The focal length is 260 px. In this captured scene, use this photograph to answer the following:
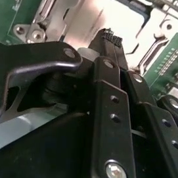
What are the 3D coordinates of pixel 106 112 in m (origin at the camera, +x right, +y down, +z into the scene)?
(0.006, 0.008, 0.087)

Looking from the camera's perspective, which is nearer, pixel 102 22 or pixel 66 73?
pixel 66 73

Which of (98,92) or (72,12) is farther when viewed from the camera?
(72,12)

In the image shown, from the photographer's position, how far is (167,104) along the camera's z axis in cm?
12.1

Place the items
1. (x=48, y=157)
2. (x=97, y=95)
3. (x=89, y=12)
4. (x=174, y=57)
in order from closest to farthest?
(x=48, y=157), (x=97, y=95), (x=89, y=12), (x=174, y=57)

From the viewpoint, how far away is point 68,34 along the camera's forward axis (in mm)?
163

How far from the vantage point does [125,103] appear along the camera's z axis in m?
0.10

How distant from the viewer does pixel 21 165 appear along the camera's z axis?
6.6 centimetres

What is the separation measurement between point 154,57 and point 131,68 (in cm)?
1.7

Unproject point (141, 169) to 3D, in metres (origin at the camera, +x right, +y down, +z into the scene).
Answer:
(0.016, 0.024, 0.082)

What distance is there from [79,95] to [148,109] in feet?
0.10

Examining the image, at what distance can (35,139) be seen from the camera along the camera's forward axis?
0.07 m

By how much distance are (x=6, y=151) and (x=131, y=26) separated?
0.12 m

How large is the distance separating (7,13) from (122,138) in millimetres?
124

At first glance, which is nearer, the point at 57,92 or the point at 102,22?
the point at 57,92

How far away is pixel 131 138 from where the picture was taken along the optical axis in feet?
0.27

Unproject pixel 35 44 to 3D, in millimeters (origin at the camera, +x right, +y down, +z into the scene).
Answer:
(-23, -19, 109)

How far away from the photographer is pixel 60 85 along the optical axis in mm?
116

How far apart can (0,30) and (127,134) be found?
0.418ft

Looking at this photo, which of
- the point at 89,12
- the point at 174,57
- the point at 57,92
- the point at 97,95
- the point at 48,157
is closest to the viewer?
the point at 48,157

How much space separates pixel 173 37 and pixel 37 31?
8.9cm

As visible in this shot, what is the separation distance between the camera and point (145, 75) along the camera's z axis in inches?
7.41

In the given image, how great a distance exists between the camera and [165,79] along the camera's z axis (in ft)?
0.62
